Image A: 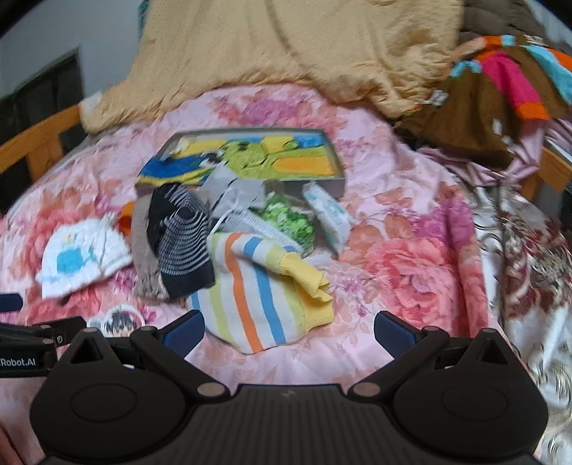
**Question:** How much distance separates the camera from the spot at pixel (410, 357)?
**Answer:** Relative to the camera, the spot at pixel (410, 357) sits at a depth of 0.068 m.

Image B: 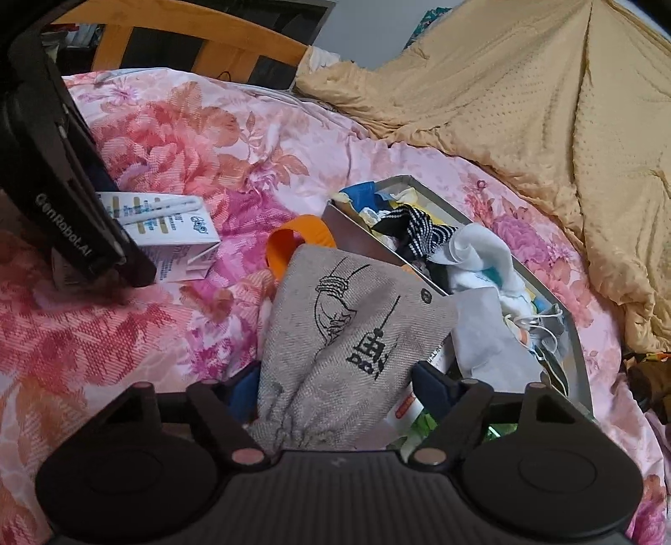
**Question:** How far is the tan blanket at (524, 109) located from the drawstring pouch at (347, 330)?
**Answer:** distance from the tan blanket at (524, 109) to the drawstring pouch at (347, 330) is roughly 0.810 m

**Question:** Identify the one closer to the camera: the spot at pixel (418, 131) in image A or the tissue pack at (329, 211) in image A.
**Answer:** Measured from the camera, the closer of the spot at pixel (418, 131) in image A and the tissue pack at (329, 211) in image A is the tissue pack at (329, 211) in image A.

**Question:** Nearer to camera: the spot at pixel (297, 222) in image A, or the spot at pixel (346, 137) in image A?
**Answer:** Between the spot at pixel (297, 222) in image A and the spot at pixel (346, 137) in image A, the one that comes first in depth is the spot at pixel (297, 222) in image A.

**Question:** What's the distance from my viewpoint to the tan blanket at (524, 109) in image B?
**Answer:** The tan blanket at (524, 109) in image B lies at roughly 0.595 m from the camera.

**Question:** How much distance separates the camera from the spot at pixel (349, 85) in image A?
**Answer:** The photo places the spot at pixel (349, 85) in image A at a depth of 0.548 m.

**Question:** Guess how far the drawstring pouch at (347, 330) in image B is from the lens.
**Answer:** The distance between the camera and the drawstring pouch at (347, 330) in image B comes out to 0.150 m.

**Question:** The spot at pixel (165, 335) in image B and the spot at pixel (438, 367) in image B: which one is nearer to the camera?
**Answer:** Looking at the spot at pixel (165, 335) in image B and the spot at pixel (438, 367) in image B, what sits nearer the lens is the spot at pixel (165, 335) in image B.

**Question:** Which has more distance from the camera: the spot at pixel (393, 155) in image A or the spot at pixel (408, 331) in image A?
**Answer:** Measured from the camera, the farther of the spot at pixel (408, 331) in image A and the spot at pixel (393, 155) in image A is the spot at pixel (393, 155) in image A.

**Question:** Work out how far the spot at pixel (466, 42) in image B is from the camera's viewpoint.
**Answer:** Seen from the camera, the spot at pixel (466, 42) in image B lies at a depth of 0.732 m.

